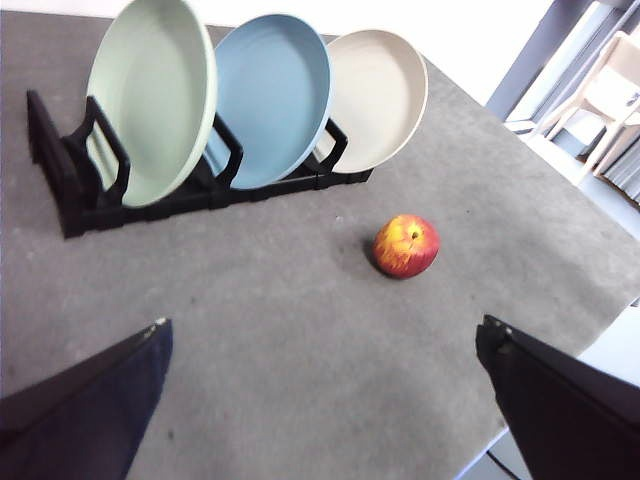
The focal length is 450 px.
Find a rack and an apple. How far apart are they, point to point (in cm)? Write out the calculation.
Rack: pixel (87, 207), depth ≈ 42.9 cm
Apple: pixel (407, 242), depth ≈ 51.4 cm
Difference in the image plane ≈ 31.8 cm
Depth difference = 51.4 − 42.9 = 8.5 cm
Distance = √(difference in the image plane² + depth difference²) = √(31.8² + 8.5²) = 32.9 cm
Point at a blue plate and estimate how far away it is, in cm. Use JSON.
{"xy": [274, 70], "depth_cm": 53.5}
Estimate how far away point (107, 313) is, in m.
0.391
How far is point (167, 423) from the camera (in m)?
0.350
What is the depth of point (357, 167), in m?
0.607
